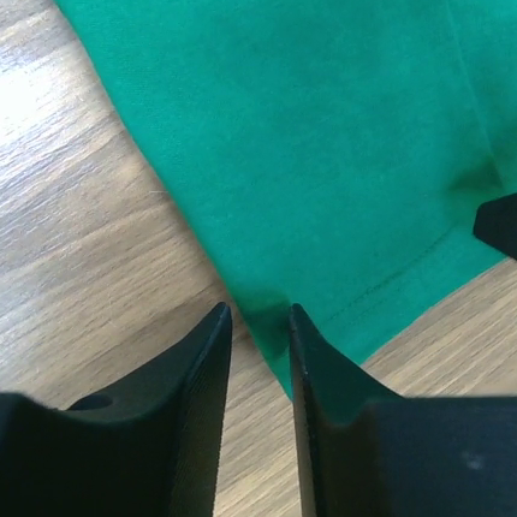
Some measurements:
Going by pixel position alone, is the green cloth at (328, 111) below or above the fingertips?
The green cloth at (328, 111) appears above the fingertips in the shot.
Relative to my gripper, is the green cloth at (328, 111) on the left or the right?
That's right.
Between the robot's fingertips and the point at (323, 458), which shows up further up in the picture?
The robot's fingertips are further up in the picture.
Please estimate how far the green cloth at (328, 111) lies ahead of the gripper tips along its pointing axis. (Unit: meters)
0.050m.
